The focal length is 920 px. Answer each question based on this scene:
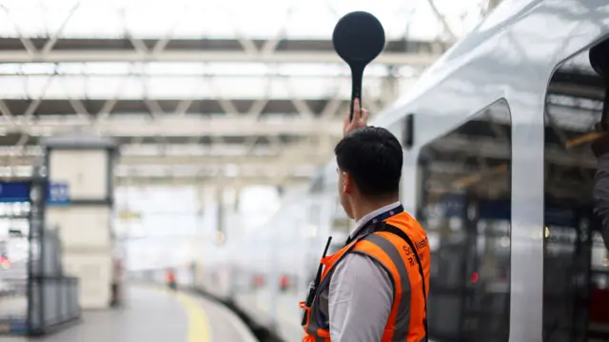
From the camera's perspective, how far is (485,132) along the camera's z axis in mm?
3713

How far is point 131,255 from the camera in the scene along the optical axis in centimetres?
5250

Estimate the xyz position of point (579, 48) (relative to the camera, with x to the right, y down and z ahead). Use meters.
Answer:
(0.82, -0.37, 2.72)

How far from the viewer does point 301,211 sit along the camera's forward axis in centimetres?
1133

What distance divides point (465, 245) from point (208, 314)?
1668cm

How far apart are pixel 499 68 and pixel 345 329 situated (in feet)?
5.70

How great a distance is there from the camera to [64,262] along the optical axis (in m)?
19.2

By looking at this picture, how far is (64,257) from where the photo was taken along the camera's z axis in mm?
19172

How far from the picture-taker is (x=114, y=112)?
2308cm

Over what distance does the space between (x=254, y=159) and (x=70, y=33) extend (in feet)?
63.6

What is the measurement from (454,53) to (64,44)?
37.9 ft

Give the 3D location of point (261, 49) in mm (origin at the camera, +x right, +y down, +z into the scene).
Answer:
(-820, -2307, 17344)

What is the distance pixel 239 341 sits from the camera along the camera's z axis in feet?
42.2

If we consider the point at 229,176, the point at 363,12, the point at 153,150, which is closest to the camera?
the point at 363,12

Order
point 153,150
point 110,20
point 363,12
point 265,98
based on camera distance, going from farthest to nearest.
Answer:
point 153,150
point 265,98
point 110,20
point 363,12

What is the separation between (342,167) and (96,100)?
18.5 m

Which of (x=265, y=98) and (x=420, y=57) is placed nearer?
(x=420, y=57)

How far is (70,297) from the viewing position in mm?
16125

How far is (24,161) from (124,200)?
94.2 feet

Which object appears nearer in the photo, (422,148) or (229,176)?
(422,148)

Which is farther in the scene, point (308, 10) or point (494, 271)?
point (308, 10)

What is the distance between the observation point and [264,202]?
5178cm

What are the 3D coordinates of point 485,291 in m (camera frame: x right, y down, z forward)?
(0.72, 0.47, 3.62)
